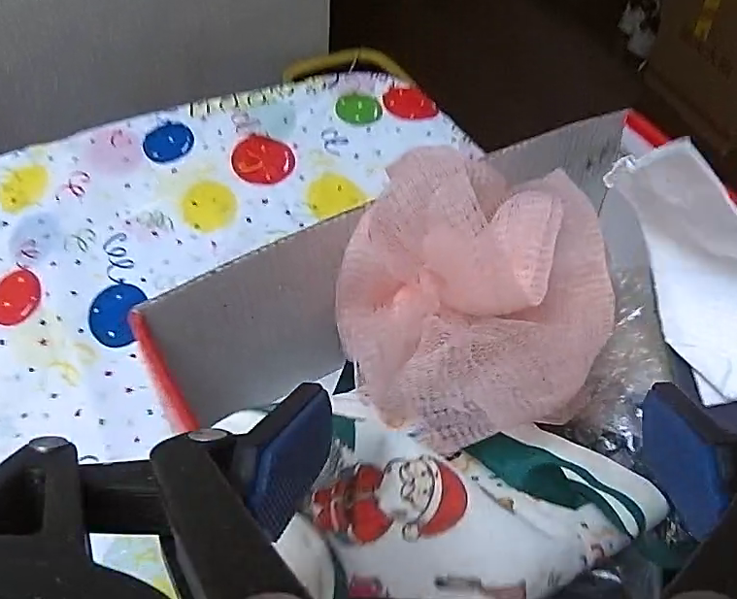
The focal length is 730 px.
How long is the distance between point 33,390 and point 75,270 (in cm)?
8.8

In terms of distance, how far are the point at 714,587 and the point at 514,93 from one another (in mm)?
1895

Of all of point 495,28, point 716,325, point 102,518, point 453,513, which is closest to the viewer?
point 102,518

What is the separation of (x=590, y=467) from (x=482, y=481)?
0.054 meters

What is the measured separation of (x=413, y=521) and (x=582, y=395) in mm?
112

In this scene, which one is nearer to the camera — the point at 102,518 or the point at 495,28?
the point at 102,518

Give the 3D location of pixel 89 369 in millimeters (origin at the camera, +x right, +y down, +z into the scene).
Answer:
(-158, 41, 390)

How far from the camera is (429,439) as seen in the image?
24.0 cm

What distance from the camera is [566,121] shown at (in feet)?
5.783

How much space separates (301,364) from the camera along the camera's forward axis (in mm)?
371

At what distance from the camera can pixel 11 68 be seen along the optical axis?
3.598ft

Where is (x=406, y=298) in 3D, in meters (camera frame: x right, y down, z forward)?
(0.015, 0.000, 0.284)

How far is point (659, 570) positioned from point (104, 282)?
1.137 feet

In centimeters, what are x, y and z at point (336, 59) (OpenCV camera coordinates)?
(-7.2, -47.2, 139.5)

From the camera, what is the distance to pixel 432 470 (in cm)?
22.4

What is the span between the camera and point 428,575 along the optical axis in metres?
0.209

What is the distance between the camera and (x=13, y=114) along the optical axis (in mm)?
1157

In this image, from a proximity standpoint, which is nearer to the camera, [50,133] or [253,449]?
[253,449]

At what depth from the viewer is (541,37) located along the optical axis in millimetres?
2037

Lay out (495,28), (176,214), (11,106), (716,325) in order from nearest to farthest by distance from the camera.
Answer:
(716,325) → (176,214) → (11,106) → (495,28)

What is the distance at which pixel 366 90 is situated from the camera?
556 millimetres

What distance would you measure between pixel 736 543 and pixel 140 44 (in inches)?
51.42

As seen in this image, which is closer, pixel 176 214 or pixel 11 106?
pixel 176 214
